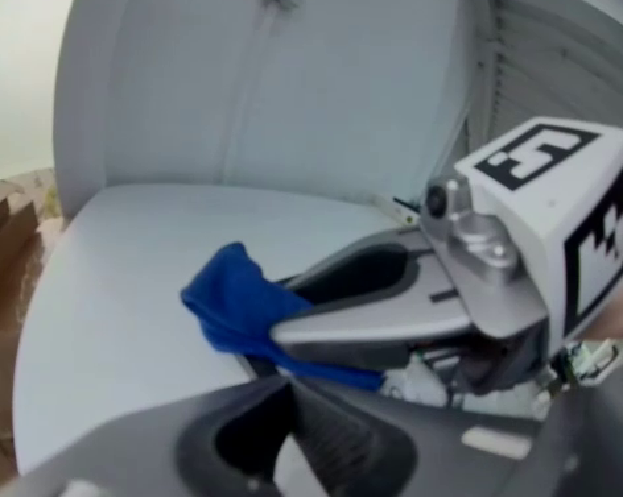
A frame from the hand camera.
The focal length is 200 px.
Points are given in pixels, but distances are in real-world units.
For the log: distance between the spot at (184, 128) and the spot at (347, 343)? 465 mm or so.
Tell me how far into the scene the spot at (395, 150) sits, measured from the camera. The depth is 933 mm.
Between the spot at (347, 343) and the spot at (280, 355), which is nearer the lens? Looks like the spot at (347, 343).
